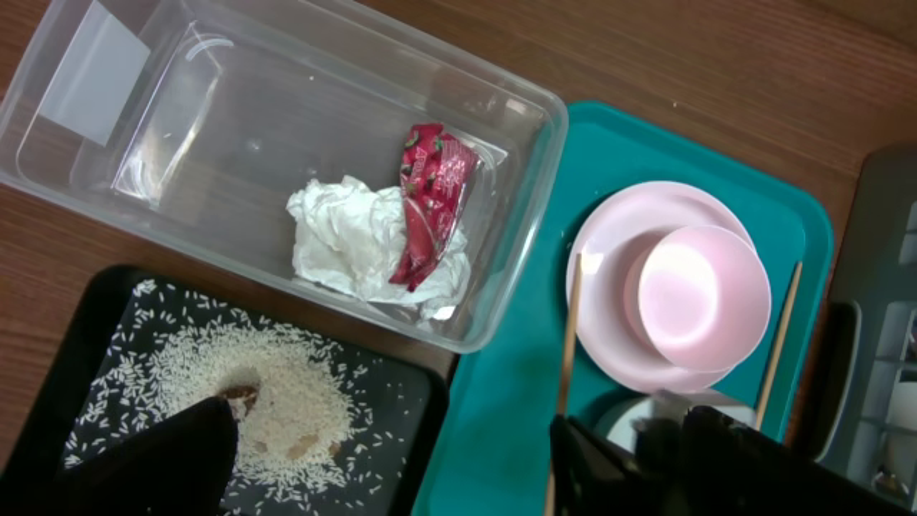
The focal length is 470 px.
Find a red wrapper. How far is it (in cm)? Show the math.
Location: (437, 159)
Edge pixels: (397, 283), (448, 133)
Size in the image = sqrt((448 - 397)^2 + (283 - 133)^2) = 158 px
Real size: about 12.2 cm
Depth = focal length * real size / size in the image = 470 * 12.2 / 158 = 36.3 cm
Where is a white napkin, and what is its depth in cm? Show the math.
Location: (351, 238)
Edge pixels: (360, 298), (394, 187)
Size in the image = sqrt((394 - 360)^2 + (298 - 187)^2) = 116 px
Real size: about 8.9 cm
Depth = focal length * real size / size in the image = 470 * 8.9 / 116 = 36.1 cm
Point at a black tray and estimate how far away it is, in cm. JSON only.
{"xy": [109, 303], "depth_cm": 35.3}
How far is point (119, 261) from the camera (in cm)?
36.1
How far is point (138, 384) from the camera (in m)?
0.354
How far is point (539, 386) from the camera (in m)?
0.401
